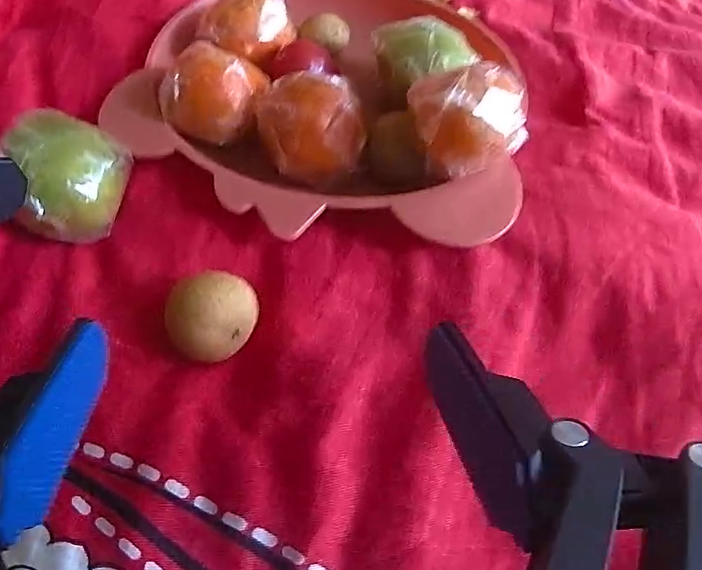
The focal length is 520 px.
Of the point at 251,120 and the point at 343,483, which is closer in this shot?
the point at 343,483

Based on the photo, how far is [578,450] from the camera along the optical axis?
73mm

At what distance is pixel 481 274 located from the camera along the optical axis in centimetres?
16.2

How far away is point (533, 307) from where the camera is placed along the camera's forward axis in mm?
159

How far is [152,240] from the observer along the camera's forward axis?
0.16 metres

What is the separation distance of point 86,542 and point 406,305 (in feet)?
0.38

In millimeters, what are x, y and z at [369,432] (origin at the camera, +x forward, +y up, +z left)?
(139, -41, -6)

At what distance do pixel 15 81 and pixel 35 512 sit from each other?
207mm

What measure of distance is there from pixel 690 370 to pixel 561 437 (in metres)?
0.11

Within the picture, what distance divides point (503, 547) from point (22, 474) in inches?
4.69

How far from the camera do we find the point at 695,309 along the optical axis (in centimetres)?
15.5

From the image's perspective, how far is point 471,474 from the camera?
0.09m

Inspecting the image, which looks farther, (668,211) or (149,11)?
(149,11)

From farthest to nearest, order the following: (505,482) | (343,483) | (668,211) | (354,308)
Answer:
(668,211) > (354,308) > (343,483) > (505,482)

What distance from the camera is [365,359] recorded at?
14.9 cm

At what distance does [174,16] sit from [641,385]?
0.781ft

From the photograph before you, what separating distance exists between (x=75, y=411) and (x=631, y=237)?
0.18m

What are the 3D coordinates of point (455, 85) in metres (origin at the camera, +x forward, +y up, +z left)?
(0.145, 0.058, -0.033)

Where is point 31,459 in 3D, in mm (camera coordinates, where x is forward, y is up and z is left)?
(70, -32, 51)

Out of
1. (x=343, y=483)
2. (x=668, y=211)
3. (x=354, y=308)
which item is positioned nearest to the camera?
(x=343, y=483)

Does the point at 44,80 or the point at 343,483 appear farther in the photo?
the point at 44,80

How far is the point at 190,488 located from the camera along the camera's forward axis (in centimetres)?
12.7

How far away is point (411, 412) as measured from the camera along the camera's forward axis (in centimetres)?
14.2
